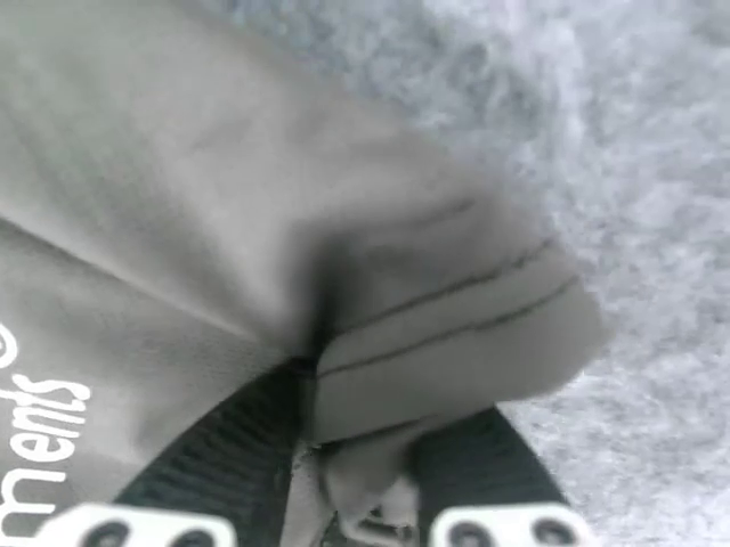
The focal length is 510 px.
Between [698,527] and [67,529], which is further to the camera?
[698,527]

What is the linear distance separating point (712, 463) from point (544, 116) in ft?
0.31

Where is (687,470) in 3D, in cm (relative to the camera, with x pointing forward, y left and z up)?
(12.0, -7.3, -4.6)

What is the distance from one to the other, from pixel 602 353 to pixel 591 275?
20mm

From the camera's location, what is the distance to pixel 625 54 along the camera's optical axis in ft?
0.23

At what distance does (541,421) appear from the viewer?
0.12 metres

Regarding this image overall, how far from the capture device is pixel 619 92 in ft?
0.24

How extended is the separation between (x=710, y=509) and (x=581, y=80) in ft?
0.38

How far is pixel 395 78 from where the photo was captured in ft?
0.25

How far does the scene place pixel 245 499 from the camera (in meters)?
0.08

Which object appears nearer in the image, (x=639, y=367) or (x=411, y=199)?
(x=411, y=199)

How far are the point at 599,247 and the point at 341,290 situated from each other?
0.153 ft

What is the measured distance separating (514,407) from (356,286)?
4.7 centimetres

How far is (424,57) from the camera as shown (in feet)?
0.24

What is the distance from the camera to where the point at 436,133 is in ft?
0.26

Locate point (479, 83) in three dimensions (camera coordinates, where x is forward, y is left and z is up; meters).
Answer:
(0.076, -0.015, 0.028)

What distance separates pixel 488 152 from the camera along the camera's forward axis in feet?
0.27

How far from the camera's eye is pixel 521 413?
11.5 centimetres

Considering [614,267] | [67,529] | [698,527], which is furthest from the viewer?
[698,527]

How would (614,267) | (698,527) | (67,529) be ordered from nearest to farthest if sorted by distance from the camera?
(67,529)
(614,267)
(698,527)

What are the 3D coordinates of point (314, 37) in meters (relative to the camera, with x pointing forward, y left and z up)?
(0.074, 0.009, 0.034)

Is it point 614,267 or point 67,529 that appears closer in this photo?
point 67,529
